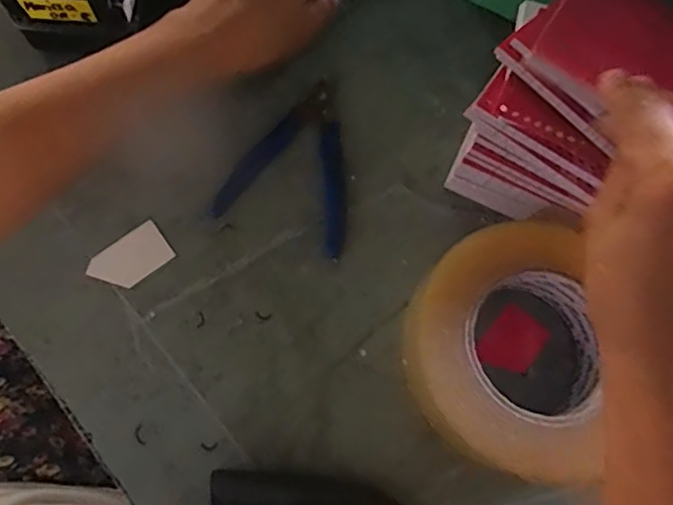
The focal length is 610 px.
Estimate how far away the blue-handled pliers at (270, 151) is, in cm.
39.8
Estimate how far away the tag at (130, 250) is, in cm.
38.6
